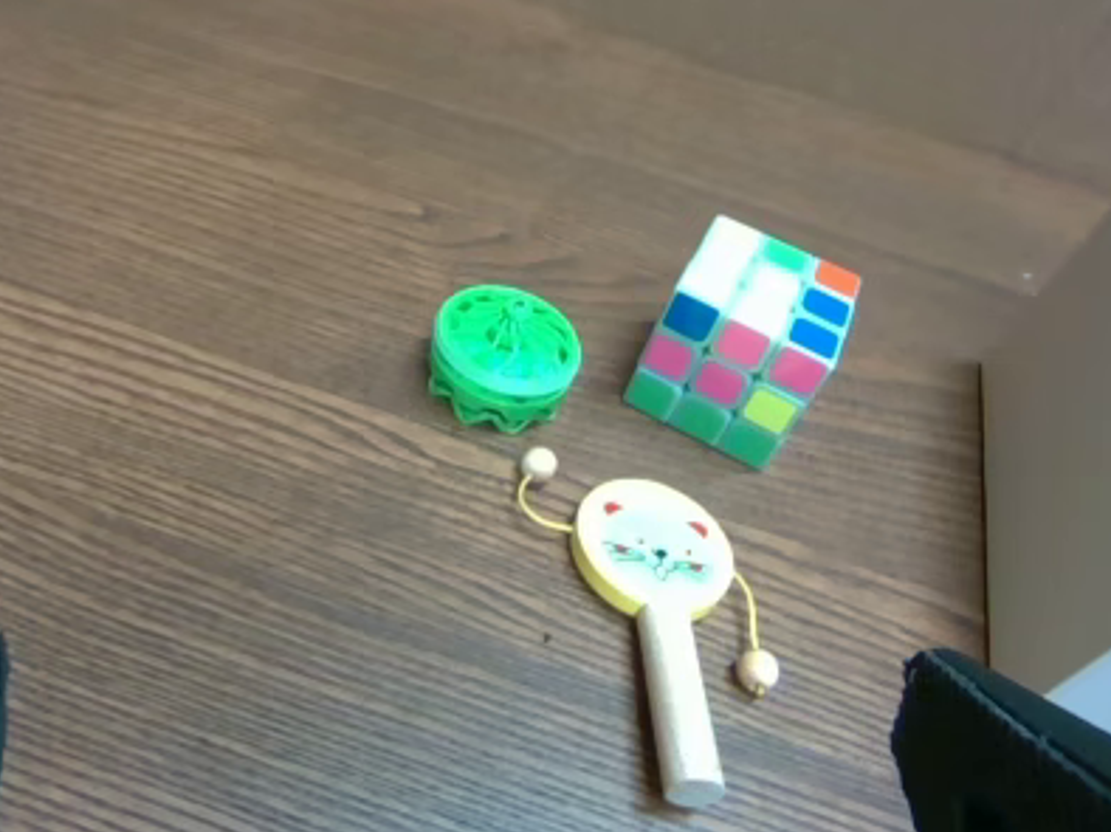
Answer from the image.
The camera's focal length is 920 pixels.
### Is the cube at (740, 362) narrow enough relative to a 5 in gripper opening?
Yep

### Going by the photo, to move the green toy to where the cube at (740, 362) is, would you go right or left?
right

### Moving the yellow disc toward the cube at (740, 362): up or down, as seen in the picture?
up

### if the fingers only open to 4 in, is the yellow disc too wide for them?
Nope

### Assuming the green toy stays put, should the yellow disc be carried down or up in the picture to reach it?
up

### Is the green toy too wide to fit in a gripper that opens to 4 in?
Nope

